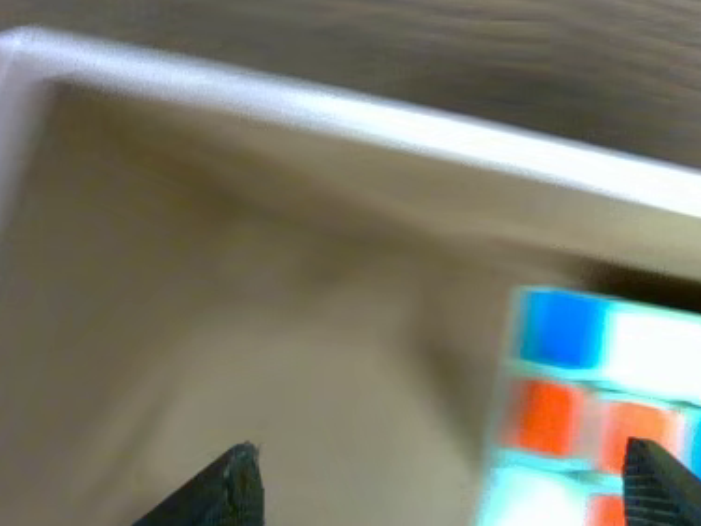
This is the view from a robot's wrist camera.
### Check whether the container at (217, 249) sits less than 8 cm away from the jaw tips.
no

